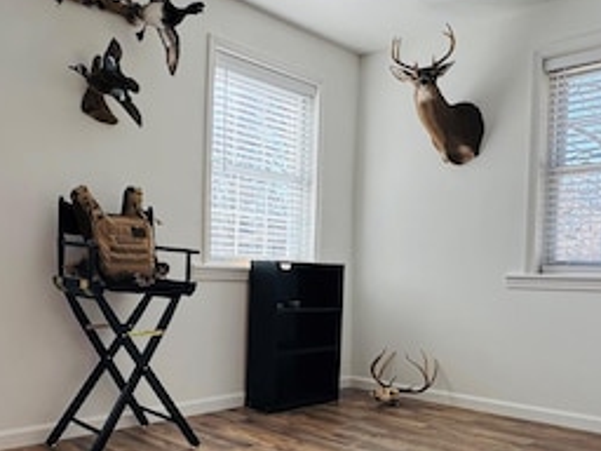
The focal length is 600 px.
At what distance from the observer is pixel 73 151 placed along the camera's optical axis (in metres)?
3.06

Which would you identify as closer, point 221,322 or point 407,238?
point 221,322

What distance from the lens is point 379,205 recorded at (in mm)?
4601

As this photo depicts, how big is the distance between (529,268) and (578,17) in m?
1.48

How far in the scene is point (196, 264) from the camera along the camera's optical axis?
11.9ft

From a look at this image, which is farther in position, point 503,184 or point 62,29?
point 503,184

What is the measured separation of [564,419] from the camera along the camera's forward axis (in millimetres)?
3484

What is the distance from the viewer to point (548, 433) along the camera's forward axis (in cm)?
332

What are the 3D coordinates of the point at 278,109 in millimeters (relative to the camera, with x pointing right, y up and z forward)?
(-163, 764, 4289)

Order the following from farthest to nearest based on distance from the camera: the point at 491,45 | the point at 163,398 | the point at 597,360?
the point at 491,45 > the point at 597,360 > the point at 163,398

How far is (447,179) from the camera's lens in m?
4.21

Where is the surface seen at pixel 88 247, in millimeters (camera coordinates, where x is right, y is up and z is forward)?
(-1009, -125, 2823)

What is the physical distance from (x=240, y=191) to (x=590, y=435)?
2565 millimetres

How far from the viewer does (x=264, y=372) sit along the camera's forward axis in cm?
368

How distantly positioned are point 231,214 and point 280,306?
0.68 m

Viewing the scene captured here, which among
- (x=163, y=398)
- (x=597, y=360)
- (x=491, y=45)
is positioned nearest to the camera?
(x=163, y=398)

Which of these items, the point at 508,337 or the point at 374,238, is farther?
the point at 374,238

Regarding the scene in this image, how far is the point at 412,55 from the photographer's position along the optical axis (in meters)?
4.44

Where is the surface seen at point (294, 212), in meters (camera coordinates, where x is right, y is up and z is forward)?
(-0.05, 0.06, 4.40)

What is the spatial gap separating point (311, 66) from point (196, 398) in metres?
2.43

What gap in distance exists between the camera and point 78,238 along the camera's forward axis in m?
2.92

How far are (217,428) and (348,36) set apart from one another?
286 cm

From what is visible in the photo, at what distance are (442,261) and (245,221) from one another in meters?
1.39
